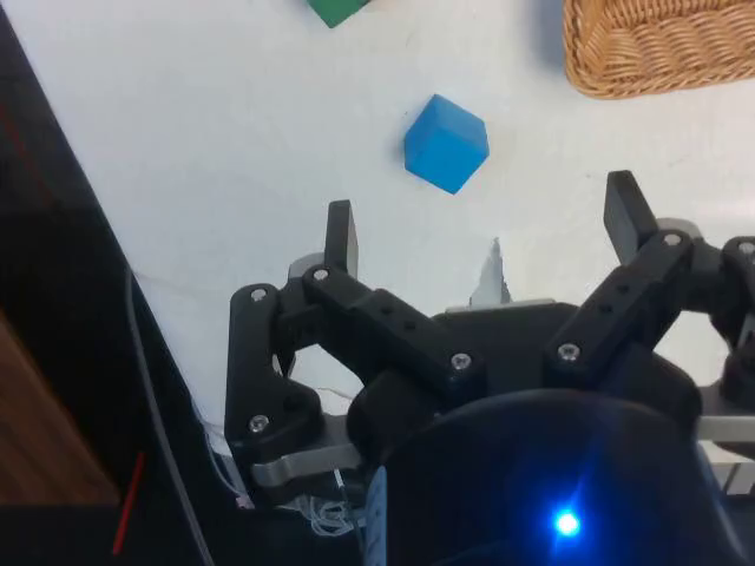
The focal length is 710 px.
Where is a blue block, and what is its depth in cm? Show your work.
Pixel: (445, 142)
Edges: (425, 180), (467, 110)
Size in the image = sqrt((467 - 425)**2 + (180 - 110)**2) = 82 px
Actual size ~ 6.8 cm
Depth = focal length * actual size / size in the image = 710 * 6.8 / 82 = 58.9 cm
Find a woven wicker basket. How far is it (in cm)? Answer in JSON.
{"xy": [651, 50], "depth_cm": 52.0}
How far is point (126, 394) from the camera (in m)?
1.319
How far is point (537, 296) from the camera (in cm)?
74.9
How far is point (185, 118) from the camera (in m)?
0.608
